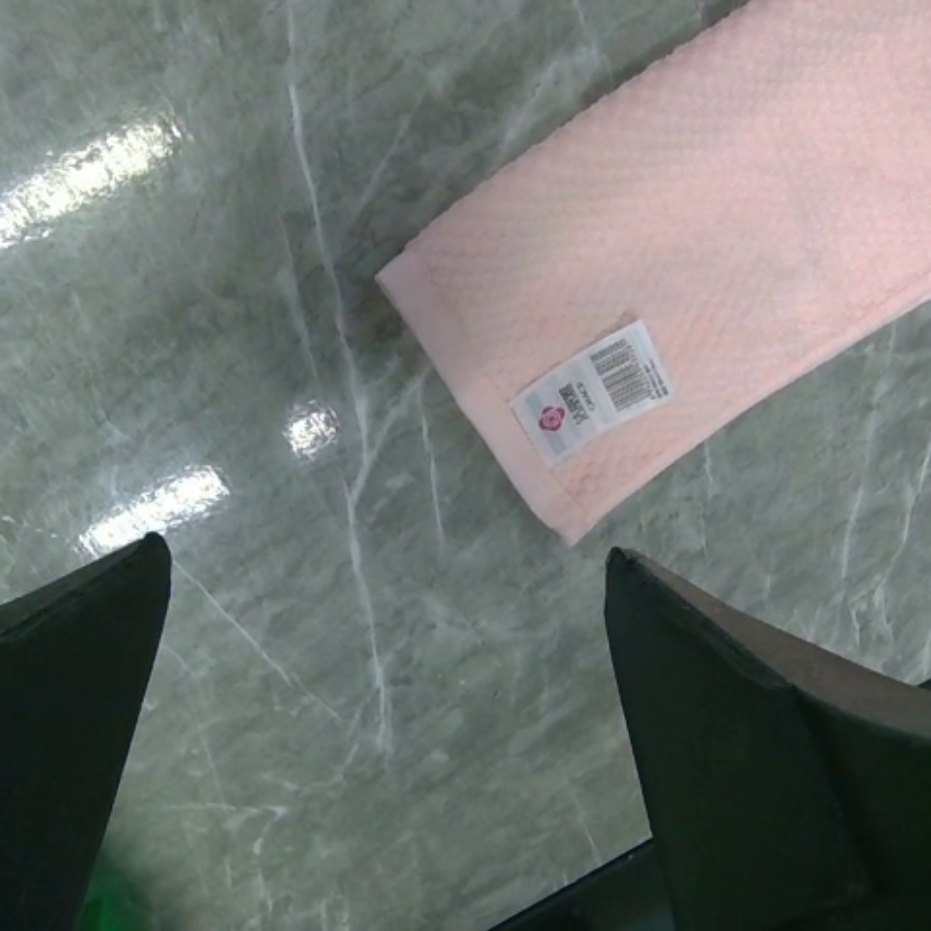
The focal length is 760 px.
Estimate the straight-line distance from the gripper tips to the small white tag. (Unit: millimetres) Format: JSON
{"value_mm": 139}
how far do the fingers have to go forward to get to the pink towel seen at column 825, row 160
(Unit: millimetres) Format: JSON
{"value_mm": 155}
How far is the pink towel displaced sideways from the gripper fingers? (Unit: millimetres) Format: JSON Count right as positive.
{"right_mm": 138}
